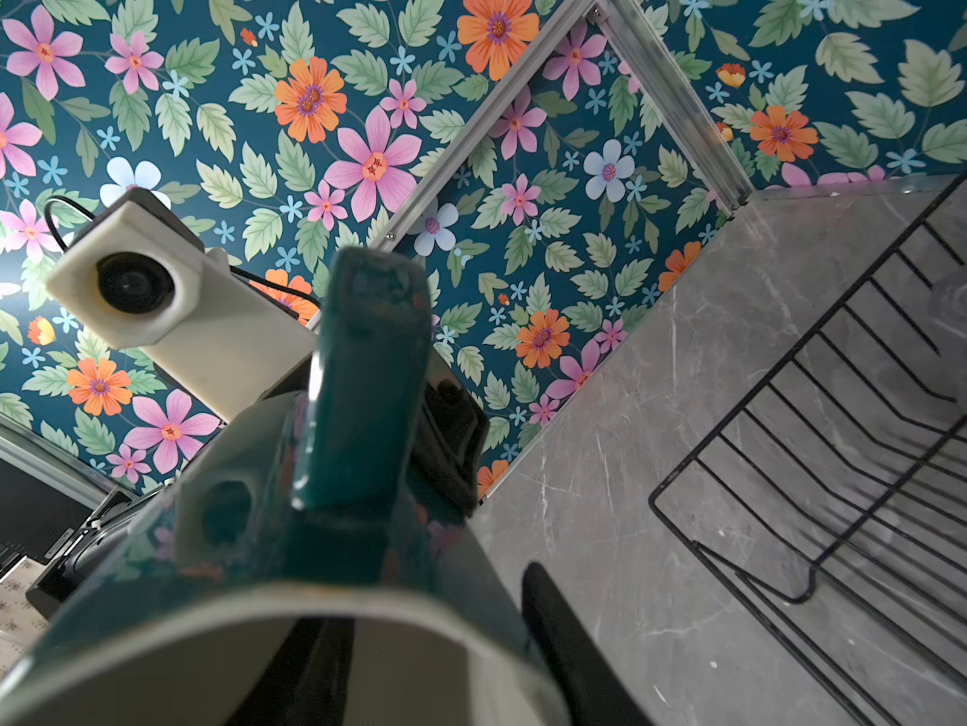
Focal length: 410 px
Query: Is the dish rack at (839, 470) left or right of the robot hand? Tell me briefly.
Result: The dish rack? right.
Query: how much further forward from the gripper tips to the dish rack
Answer in millimeters. Tell me briefly.
Result: Something like 206 mm.
